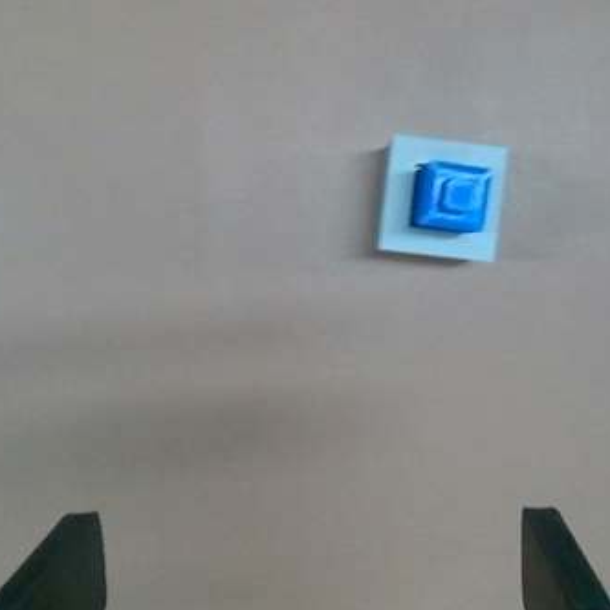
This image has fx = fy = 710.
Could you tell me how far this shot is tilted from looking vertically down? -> 6°.
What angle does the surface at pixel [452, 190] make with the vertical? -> 78°.
